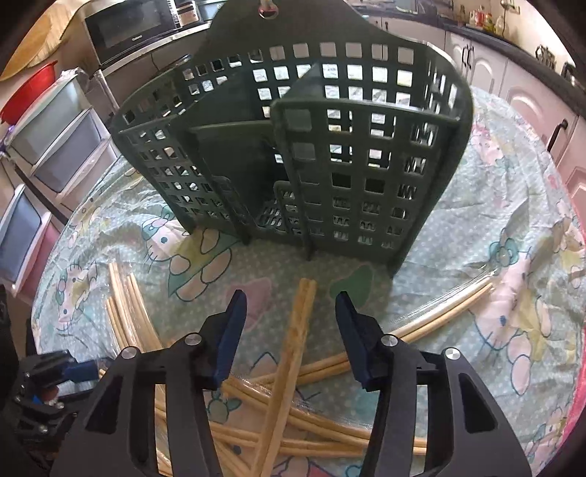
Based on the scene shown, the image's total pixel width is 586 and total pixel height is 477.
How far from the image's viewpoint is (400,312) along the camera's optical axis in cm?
11.9

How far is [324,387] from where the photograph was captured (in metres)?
0.105

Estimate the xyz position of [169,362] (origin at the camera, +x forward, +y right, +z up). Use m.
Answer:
(0.063, -0.044, -0.043)

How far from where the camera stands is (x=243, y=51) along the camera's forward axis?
0.343 feet

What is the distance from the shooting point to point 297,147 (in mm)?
85

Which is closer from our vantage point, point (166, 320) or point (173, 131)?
point (173, 131)

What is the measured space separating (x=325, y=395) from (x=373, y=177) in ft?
0.372

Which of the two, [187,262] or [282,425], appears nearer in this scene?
[282,425]

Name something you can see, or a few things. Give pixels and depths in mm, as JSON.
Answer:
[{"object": "green utensil basket", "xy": [293, 147], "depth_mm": 83}]

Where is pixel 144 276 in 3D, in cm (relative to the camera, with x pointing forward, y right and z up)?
(16.1, -12.6, -3.0)

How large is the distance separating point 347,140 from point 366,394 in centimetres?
12.5

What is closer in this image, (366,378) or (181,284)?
(366,378)

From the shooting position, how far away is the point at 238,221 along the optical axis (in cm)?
15.2

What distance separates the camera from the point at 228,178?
0.129 m

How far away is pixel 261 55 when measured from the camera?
106 mm

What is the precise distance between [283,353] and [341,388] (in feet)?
0.128

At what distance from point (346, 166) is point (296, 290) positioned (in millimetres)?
83

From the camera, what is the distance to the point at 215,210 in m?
0.148
